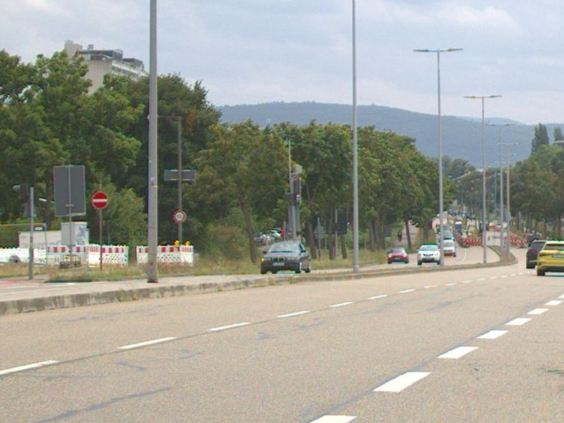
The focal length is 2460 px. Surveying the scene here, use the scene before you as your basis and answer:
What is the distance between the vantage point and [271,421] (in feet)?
59.2

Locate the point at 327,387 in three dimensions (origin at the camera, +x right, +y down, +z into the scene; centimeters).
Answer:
(41, 157, 2210)

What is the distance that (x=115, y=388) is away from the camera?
21385 mm

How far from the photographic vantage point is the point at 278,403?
20.0 metres

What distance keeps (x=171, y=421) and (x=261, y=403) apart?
2082 mm

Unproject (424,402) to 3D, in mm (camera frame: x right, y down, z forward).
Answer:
(1195, 1595, 20561)

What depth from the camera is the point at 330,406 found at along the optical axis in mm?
20063

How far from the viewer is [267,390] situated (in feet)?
71.0

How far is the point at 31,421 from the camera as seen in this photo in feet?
57.7

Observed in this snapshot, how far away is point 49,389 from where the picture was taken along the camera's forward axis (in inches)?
832

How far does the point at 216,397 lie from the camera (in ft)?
67.8

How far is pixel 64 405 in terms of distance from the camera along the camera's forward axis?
19442 millimetres

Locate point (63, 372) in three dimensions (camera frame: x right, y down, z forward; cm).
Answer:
(-207, 152, 2341)
